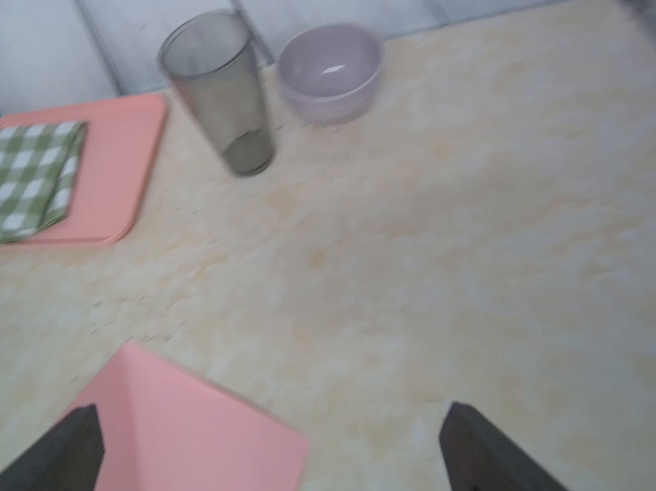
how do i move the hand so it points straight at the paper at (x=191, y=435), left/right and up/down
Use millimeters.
Left 67 millimeters, down 187 millimeters.
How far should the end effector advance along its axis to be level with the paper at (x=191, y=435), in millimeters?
116 millimeters.
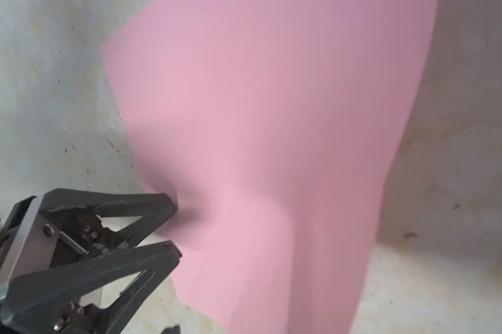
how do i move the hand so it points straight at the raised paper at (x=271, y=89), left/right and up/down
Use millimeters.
Right 15 millimeters, up 67 millimeters.
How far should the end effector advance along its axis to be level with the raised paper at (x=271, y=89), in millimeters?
58 millimeters.
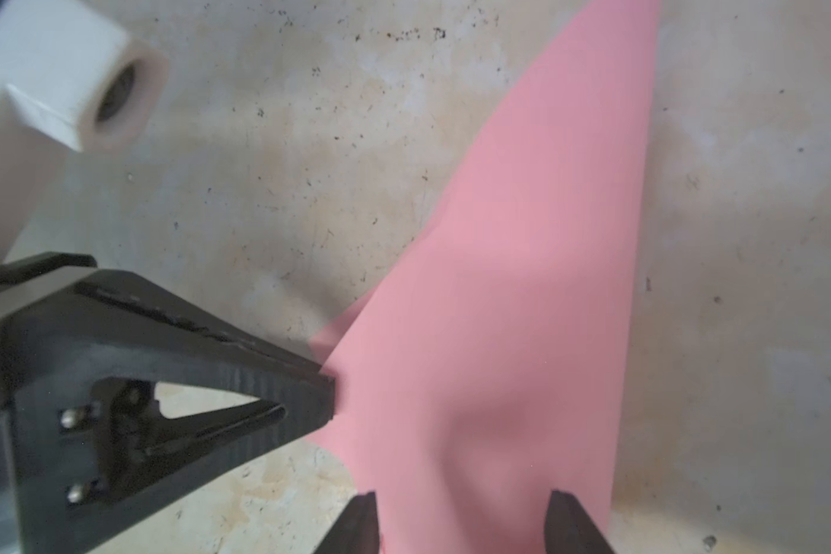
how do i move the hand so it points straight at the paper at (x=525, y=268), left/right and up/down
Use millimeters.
Right 20 millimeters, up 28 millimeters.
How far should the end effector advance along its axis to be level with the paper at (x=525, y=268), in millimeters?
62 millimeters.
